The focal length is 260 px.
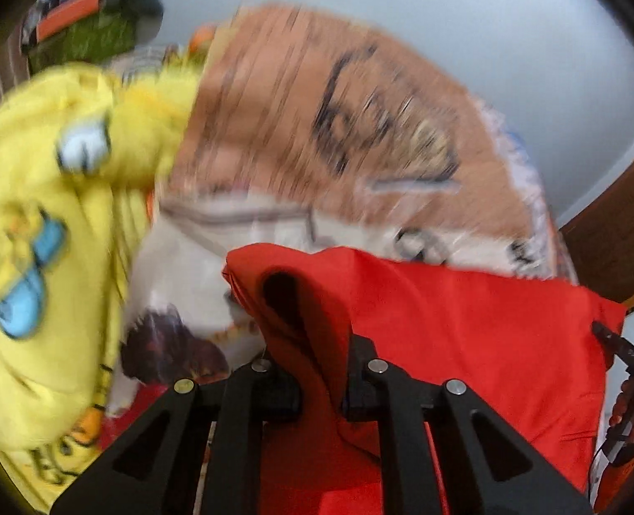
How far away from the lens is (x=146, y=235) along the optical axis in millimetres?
161

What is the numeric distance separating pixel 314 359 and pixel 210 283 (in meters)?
0.129

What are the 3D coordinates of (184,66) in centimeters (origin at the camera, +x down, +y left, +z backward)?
(-18.3, 12.9, -16.7)

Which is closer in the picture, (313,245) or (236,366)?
(236,366)

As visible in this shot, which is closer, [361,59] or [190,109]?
[190,109]

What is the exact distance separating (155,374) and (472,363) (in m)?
0.224

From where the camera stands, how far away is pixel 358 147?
0.753ft

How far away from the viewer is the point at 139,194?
0.523 ft

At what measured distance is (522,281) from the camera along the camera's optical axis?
195 mm

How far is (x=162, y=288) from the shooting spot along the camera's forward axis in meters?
0.162

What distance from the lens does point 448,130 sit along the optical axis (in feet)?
0.933

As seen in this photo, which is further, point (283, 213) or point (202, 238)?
point (283, 213)

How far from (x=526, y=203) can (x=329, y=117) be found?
0.265 metres

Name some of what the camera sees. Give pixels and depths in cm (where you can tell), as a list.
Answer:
- yellow printed garment [59, 235]
- large red garment [465, 338]: 15.7 cm
- printed cover [320, 123]: 20.2 cm

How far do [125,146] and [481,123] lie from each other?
18.58 inches

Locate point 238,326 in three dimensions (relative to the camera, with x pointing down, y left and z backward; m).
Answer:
(0.051, 0.059, -0.178)

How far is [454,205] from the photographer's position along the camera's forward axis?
9.61 inches

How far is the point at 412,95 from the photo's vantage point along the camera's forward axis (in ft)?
0.831
